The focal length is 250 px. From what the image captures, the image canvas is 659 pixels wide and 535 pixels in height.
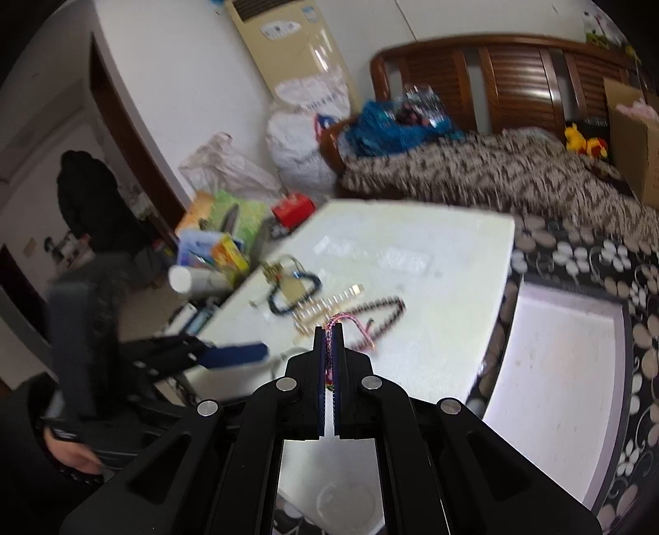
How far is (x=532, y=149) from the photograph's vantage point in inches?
27.12

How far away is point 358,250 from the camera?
11.43 inches

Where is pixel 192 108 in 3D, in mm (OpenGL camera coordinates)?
(-736, 876, -1001)

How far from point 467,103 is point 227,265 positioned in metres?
1.245

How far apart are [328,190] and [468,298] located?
105.6cm

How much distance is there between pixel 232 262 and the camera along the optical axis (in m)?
0.462

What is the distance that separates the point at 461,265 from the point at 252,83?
5.301ft

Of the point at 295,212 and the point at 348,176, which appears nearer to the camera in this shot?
the point at 295,212

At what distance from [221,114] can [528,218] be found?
1.470 metres

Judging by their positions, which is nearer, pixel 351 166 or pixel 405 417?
pixel 405 417

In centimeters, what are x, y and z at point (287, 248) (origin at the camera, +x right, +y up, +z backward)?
(-6.0, 3.4, -35.5)

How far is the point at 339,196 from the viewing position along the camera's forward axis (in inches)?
45.40

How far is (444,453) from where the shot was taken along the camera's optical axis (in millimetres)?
51

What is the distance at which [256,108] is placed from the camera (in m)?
1.266

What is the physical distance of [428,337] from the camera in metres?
0.181

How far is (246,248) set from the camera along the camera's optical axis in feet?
1.619

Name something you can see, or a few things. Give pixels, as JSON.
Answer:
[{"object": "white box lid", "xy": [556, 371]}]

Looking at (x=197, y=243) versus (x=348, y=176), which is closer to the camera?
(x=197, y=243)
